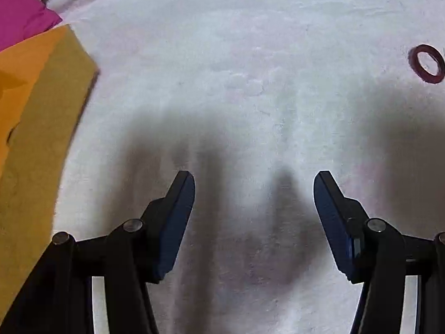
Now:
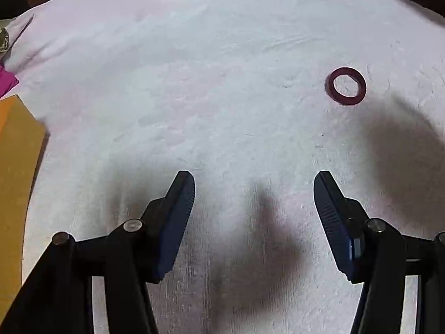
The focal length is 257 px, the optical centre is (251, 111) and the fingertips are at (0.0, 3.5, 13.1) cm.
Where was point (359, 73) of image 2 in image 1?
[439, 53]
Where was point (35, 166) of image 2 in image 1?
[80, 107]
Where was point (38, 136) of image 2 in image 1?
[88, 73]
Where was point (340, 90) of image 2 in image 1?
[423, 66]
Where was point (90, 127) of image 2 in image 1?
[149, 69]
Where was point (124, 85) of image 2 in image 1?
[188, 28]
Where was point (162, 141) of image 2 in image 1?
[238, 90]
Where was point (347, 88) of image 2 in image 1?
[428, 66]
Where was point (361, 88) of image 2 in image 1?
[440, 68]
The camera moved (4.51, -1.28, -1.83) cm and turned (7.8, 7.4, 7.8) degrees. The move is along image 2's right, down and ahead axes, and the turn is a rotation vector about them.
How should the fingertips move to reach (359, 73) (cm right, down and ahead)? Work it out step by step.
In image 1: (439, 53)
Lens distortion: too large to triangulate
Depth by eye ~ 27.5 cm
Right of the camera ~ 12.4 cm
Down from the camera ~ -4.4 cm
From the fingertips = (right, down, depth) - fingertips = (12.4, -4.4, 27.5) - (0.0, 3.5, 13.1) = (12.4, -7.9, 14.4) cm
Between the fingers? no
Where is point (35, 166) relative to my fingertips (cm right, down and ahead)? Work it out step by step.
In image 1: (80, 107)
Lens distortion: too large to triangulate
Depth by eye ~ 19.7 cm
Right of the camera ~ -23.2 cm
Down from the camera ~ 5.9 cm
From the fingertips = (right, down, depth) - fingertips = (-23.2, 5.9, 19.7) - (0.0, 3.5, 13.1) = (-23.2, 2.4, 6.6) cm
Between the fingers? no
